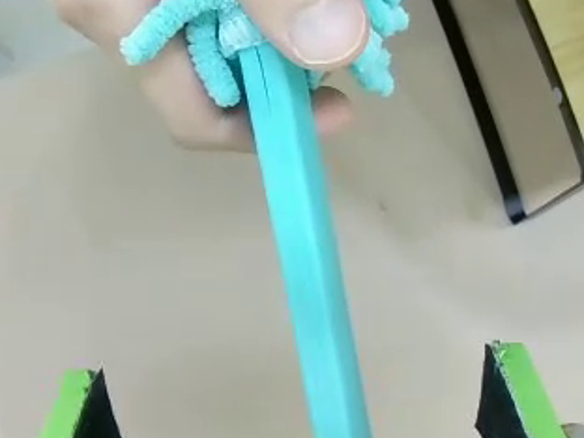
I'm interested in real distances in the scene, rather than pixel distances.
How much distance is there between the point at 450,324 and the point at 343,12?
32.9cm

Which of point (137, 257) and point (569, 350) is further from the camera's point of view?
point (137, 257)

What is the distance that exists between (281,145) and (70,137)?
361 millimetres

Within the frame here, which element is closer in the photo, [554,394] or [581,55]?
[581,55]

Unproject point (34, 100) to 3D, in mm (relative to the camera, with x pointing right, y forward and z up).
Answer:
(-188, 468, 86)

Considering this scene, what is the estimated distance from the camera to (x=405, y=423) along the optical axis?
412 mm

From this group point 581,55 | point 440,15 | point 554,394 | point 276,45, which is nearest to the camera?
point 276,45

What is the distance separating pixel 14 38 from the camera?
1.491 meters

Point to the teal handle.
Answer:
(319, 309)

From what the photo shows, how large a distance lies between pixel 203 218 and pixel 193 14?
0.315 m

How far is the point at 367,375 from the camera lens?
418 millimetres

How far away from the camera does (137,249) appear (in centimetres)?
44.4

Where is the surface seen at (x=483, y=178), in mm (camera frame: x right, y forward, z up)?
(124, 426, 25)

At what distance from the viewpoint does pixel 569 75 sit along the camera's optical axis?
26.8 cm

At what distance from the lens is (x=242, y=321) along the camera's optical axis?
0.431 m

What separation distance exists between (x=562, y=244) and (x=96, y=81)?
1.106 ft

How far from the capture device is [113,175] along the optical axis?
17.84 inches

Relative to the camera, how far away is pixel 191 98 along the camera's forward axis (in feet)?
0.470
